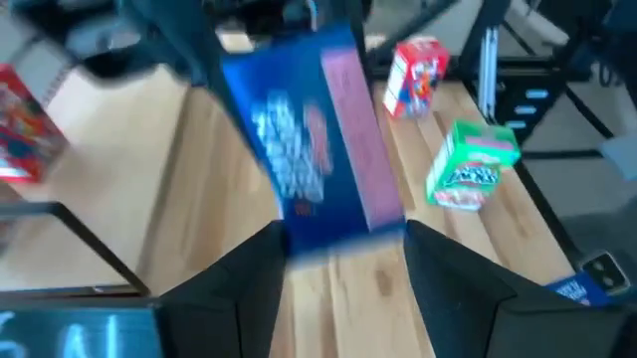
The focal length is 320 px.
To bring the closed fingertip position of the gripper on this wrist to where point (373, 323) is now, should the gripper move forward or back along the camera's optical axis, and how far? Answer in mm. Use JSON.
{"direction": "forward", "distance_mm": 238}

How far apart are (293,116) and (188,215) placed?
35.9cm

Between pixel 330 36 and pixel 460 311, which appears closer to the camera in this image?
pixel 460 311

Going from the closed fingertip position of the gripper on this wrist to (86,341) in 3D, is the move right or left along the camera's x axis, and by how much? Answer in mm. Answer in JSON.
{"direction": "left", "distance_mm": 36}

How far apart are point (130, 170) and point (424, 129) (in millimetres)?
438

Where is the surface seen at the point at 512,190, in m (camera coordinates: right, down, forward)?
(0.281, 0.013, 0.470)

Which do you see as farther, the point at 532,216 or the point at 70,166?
the point at 532,216

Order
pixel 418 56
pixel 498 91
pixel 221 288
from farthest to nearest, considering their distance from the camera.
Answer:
pixel 498 91 → pixel 418 56 → pixel 221 288

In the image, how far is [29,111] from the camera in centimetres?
36.7

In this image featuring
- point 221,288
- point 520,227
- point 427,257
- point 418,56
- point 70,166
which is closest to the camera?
point 221,288

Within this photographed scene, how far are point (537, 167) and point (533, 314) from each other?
0.55 m

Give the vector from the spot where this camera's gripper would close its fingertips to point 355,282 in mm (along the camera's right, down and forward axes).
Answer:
(31, 99, 265)

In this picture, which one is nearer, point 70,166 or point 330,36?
point 330,36

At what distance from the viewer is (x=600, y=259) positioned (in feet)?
1.33

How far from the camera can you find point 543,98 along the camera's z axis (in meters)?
0.62

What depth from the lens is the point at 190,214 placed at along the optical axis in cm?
41.7

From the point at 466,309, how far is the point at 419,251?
0.02 meters

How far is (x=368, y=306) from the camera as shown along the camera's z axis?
0.36 metres

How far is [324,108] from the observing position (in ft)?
0.33

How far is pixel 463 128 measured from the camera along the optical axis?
0.37 metres

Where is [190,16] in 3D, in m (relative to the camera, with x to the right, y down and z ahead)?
(-0.048, -0.061, 0.118)

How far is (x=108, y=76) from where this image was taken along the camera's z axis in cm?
15.9

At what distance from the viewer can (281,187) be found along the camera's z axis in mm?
101

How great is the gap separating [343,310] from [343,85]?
0.31 metres

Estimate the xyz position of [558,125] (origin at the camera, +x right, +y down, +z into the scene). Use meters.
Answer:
(0.425, -0.100, 0.570)

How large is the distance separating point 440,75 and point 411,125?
0.09 metres

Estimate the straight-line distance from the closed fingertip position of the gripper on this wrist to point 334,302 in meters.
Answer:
0.28
